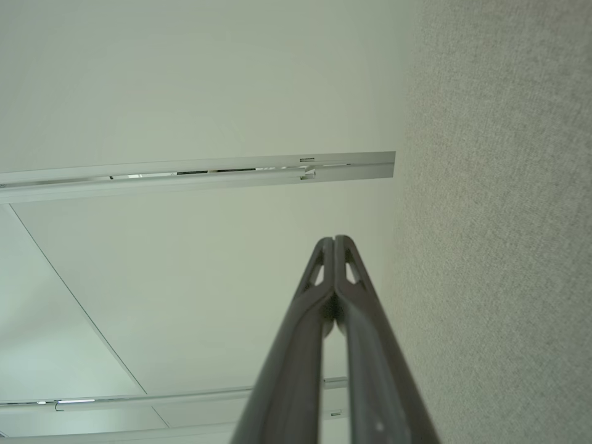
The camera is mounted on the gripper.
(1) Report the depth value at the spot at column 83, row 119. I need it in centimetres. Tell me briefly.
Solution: Its depth is about 68.0 cm.
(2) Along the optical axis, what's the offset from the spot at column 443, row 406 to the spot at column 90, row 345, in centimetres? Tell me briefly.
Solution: I'd say 81.3 cm.
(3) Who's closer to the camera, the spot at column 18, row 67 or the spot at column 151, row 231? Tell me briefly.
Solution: It's the spot at column 18, row 67.
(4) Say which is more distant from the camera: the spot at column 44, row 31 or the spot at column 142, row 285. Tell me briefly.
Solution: That would be the spot at column 142, row 285.
